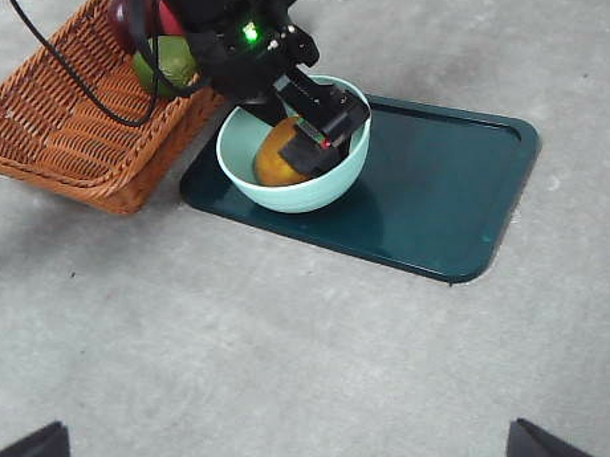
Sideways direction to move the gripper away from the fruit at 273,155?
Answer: right
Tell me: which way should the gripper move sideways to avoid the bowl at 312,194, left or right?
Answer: left
